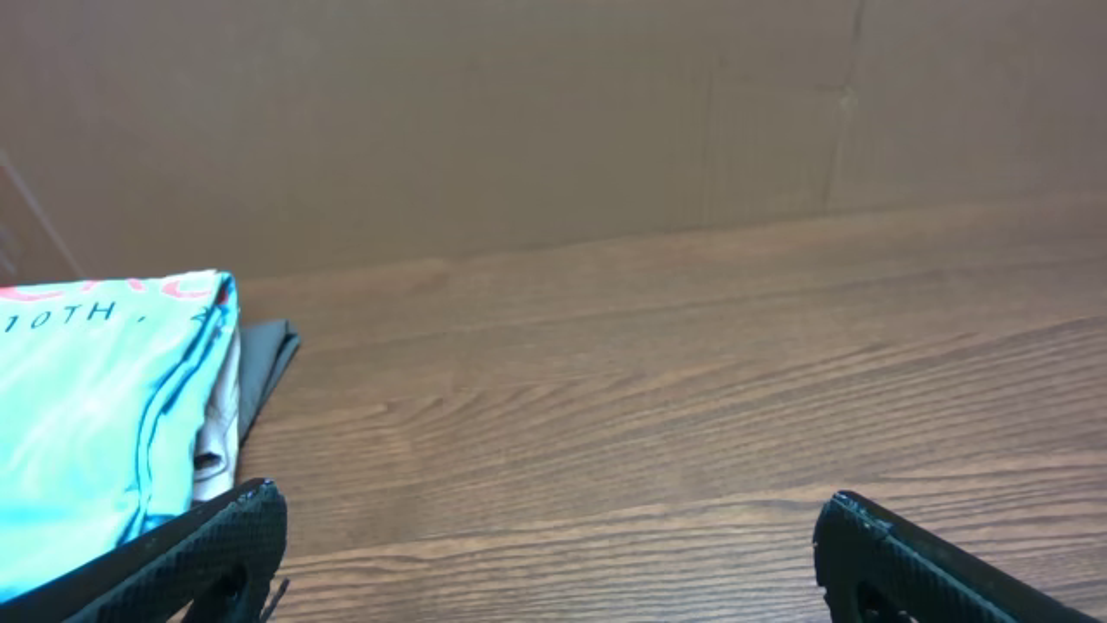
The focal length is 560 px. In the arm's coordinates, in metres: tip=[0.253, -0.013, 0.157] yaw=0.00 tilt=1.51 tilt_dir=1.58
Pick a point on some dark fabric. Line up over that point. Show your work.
Dark fabric: at (270, 338)
Where the gripper would land: below the picture
Gap right in the picture ~ -0.234 m
Gap up in the picture ~ 0.304 m
Picture right, in the arm's axes = (cos(yaw), sin(yaw)) = (cos(0.00), sin(0.00)) = (1.000, 0.000)
Picture up, in the arm's axes = (-sin(yaw), cos(yaw)) = (0.000, 1.000)
Move = gap right * picture right + gap up * picture up = -0.234 * (1.000, 0.000) + 0.304 * (0.000, 1.000) = (-0.234, 0.304) m
Goal = tip + move = (0.253, -0.013) + (-0.234, 0.304) = (0.019, 0.291) m
Distance to move = sqrt((-0.234)**2 + 0.304**2) = 0.384 m
Lined up to begin with (within 0.02 m)? 0.384 >= 0.02, so no
